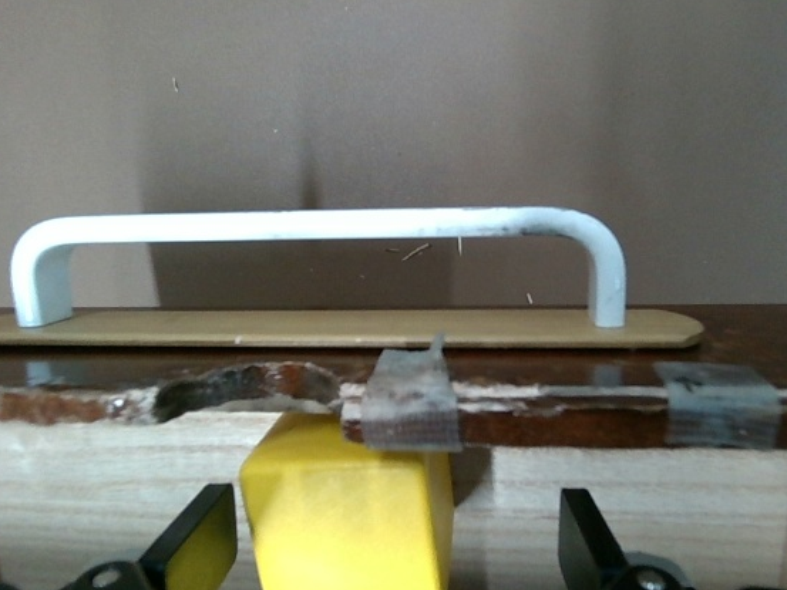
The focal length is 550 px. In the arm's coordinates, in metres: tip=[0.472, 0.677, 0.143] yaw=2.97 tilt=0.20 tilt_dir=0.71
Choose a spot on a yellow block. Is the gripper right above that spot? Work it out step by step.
Yellow block: pixel (353, 533)
Spot straight below the gripper: (402, 501)
Error right in the picture ≈ -0.008 m
Error up in the picture ≈ 0.007 m (as if seen from straight overhead; perspective puts the point's pixel below the landing spot)
Picture right, in the arm's axes = (cos(yaw), sin(yaw)) = (cos(2.97), sin(2.97)) = (-0.985, 0.171)
Picture up, in the arm's axes = (-sin(yaw), cos(yaw)) = (-0.171, -0.985)
Move = error right * picture right + error up * picture up = -0.008 * (-0.985, 0.171) + 0.007 * (-0.171, -0.985) = (0.007, -0.008) m
Goal = tip + move = (0.472, 0.677) + (0.007, -0.008) = (0.479, 0.669) m
Distance to move = sqrt(0.007^2 + (-0.008)^2) = 0.011 m
Lined up (within 0.02 m)? 0.011 < 0.02, so yes
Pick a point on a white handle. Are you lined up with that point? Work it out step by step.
White handle: pixel (316, 229)
Spot straight below the gripper: (402, 501)
Error right in the picture ≈ -0.019 m
Error up in the picture ≈ 0.082 m
Picture right, in the arm's axes = (cos(yaw), sin(yaw)) = (cos(2.97), sin(2.97)) = (-0.985, 0.171)
Picture up, in the arm's axes = (-sin(yaw), cos(yaw)) = (-0.171, -0.985)
Move = error right * picture right + error up * picture up = -0.019 * (-0.985, 0.171) + 0.082 * (-0.171, -0.985) = (0.005, -0.084) m
Goal = tip + move = (0.472, 0.677) + (0.005, -0.084) = (0.477, 0.593) m
Distance to move = sqrt(0.005^2 + (-0.084)^2) = 0.084 m
Lined up (within 0.02 m)? 0.084 >= 0.02, so no
